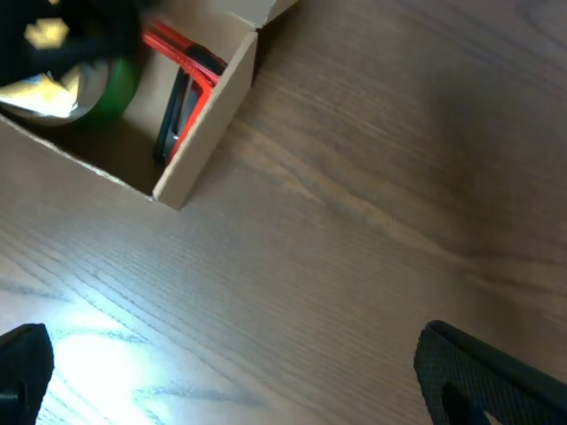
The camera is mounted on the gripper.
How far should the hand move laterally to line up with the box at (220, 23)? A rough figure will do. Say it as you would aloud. One centimetre left.
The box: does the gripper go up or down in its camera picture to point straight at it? Up.
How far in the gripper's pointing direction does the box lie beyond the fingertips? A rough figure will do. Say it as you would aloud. Twenty-two centimetres.
